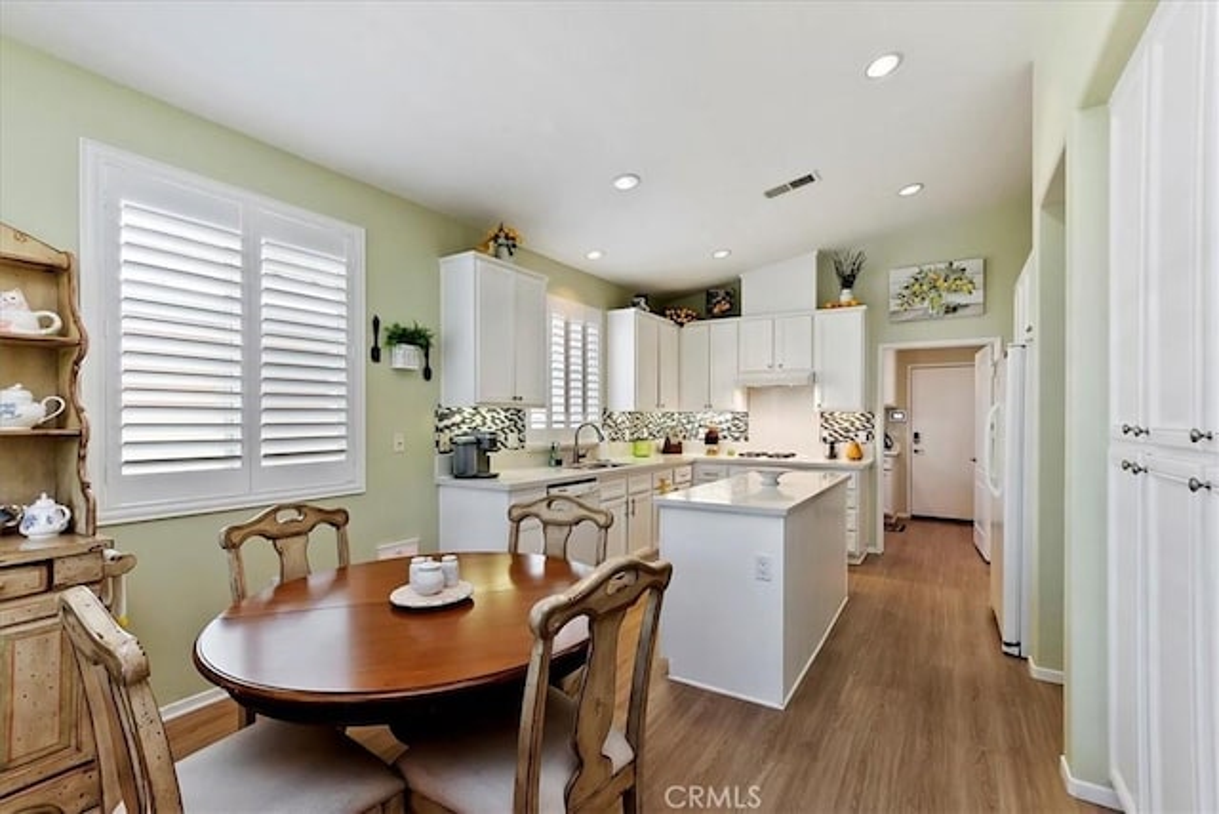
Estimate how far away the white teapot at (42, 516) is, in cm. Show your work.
Edges: (20, 516), (72, 516)
Physical span ≈ 18.0 cm
Span in pixels = 72 - 20 = 52 px
Focal length ≈ 580 px
Depth = focal length × physical span / span in pixels = 580 × 18.0 / 52 = 200.8 cm
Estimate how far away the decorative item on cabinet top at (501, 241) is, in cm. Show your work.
Edges: (484, 238), (516, 254)
Physical span ≈ 24.9 cm
Span in pixels = √((516 - 484)² + (254 - 238)²) = 36 px
Depth = focal length × physical span / span in pixels = 580 × 24.9 / 36 = 401.2 cm
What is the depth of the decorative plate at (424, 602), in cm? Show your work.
Edges: (388, 599), (474, 593)
Physical span ≈ 26.4 cm
Span in pixels = √((474 - 388)² + (599 - 593)²) = 86 px
Depth = focal length × physical span / span in pixels = 580 × 26.4 / 86 = 178.0 cm
